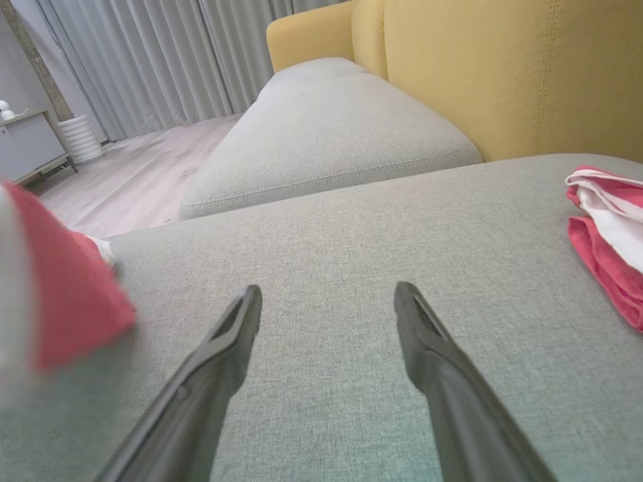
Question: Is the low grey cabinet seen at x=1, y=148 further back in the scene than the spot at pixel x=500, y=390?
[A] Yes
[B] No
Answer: A

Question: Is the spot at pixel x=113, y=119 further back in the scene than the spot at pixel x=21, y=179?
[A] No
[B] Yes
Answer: B

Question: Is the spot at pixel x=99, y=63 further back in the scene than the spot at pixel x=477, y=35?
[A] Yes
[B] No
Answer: A

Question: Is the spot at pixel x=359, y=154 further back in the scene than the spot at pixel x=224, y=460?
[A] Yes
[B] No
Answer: A

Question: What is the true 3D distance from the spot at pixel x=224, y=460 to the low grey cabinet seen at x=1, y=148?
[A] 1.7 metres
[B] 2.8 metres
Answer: B

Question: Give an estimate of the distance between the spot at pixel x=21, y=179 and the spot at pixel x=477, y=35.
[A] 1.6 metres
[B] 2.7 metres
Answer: B

